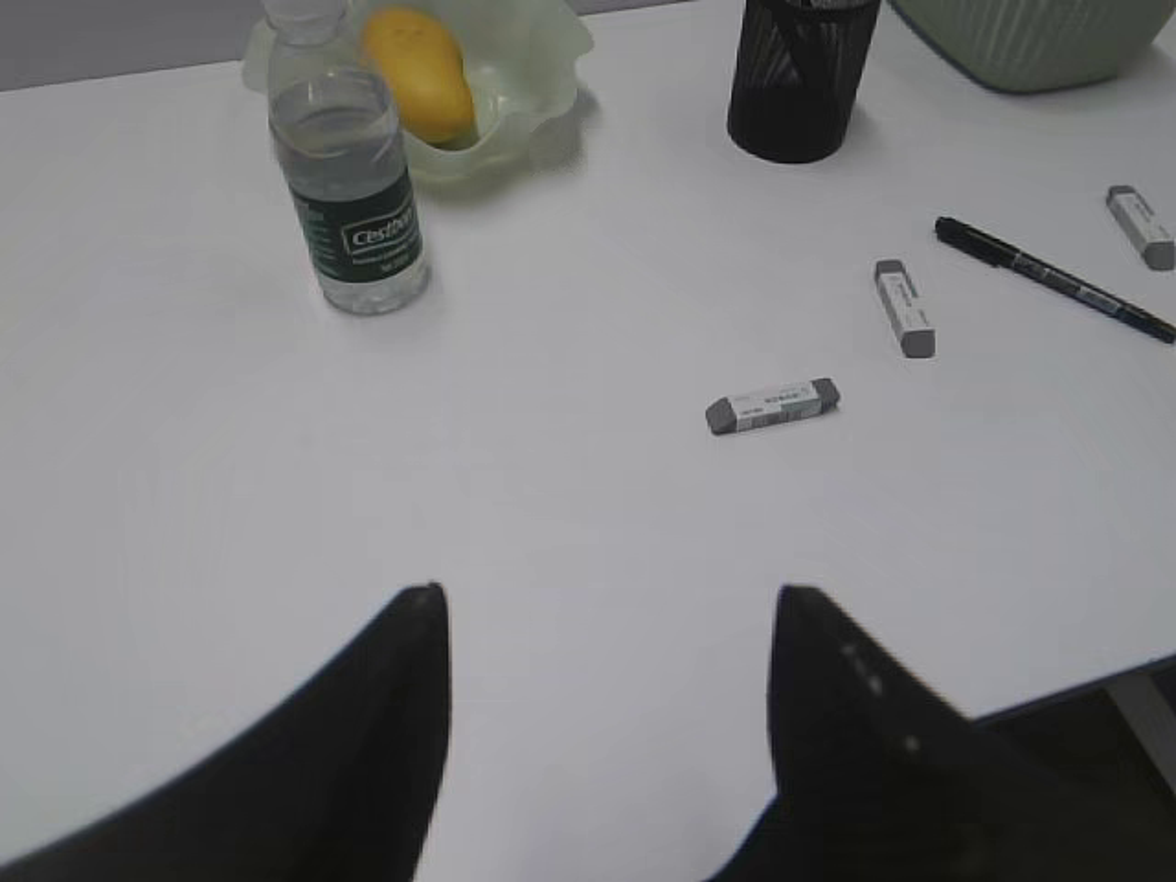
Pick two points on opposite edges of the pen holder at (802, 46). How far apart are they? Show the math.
Physical span ≈ 7.3 cm
Opposite edges: (737, 66), (857, 85)
Span in the image = √((857 − 737)² + (85 − 66)²) = 121 px
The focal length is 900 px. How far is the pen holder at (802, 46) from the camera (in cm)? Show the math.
Distance from the camera = focal length × physical span / span in the image = 900 × 7.3 / 121 = 54.3 cm
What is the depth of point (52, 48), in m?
0.61
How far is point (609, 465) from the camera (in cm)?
42.3
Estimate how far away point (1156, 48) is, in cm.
67.5
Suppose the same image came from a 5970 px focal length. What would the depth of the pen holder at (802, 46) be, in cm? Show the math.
Distance from the camera = focal length × physical span / span in the image = 5970 × 7.3 / 121 = 360.2 cm
